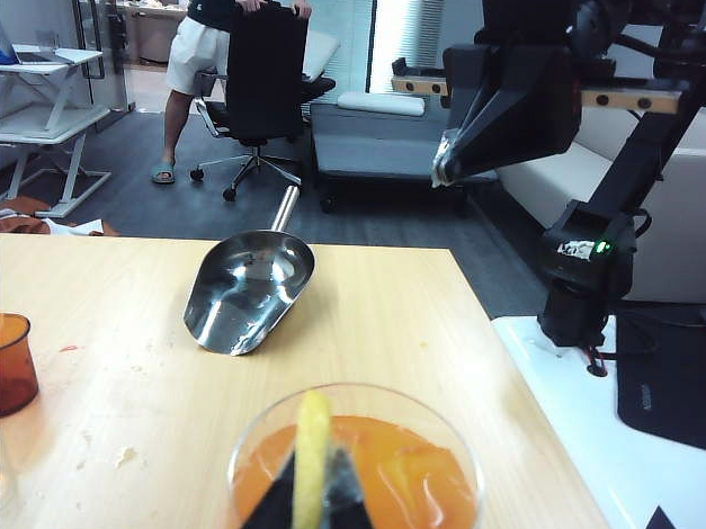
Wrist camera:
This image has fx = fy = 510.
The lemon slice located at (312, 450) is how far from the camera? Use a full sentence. The camera is separated from the lemon slice located at (312, 450) by 9 cm.
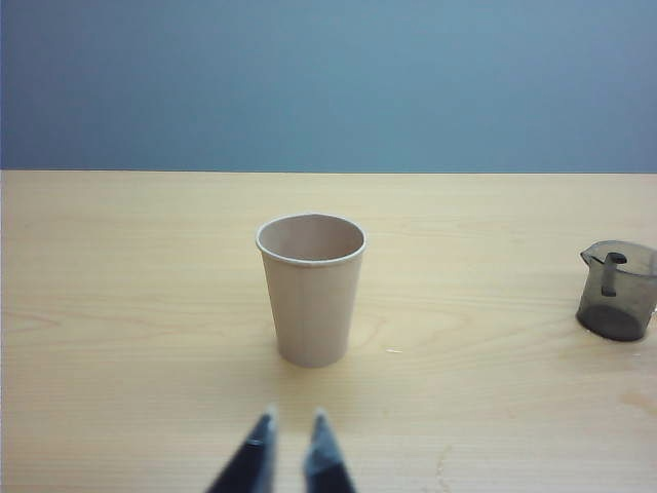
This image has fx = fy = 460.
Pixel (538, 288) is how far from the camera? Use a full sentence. The camera is separated from pixel (538, 288) by 43 cm.
